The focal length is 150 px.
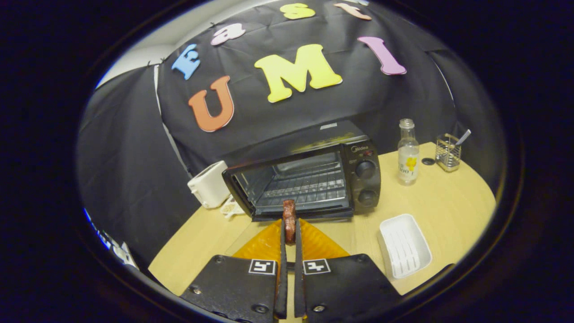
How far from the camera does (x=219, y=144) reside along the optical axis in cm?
74.1

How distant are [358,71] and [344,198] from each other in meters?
0.620

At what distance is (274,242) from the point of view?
9.6 centimetres

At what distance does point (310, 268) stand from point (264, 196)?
1.270 feet

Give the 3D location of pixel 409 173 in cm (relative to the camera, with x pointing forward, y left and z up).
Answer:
(29.3, -33.2, -2.8)

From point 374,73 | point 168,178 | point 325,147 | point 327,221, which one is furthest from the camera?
point 168,178

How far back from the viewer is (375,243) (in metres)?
0.212

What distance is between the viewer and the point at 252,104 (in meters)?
0.627

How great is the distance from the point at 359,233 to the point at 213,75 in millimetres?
987

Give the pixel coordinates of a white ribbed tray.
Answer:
(403, 244)

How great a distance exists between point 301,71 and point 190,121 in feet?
2.343

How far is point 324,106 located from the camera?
57.8 cm

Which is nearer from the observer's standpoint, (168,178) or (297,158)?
(297,158)

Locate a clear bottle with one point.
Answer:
(407, 154)

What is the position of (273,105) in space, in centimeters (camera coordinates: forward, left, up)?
(61.6, 7.2, 31.0)

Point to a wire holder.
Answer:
[448, 152]

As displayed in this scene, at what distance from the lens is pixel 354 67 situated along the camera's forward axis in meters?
0.461

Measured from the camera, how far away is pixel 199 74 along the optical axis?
0.567 meters

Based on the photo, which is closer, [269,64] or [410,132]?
[410,132]

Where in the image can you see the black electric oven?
[314,177]

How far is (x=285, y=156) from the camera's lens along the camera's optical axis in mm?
281
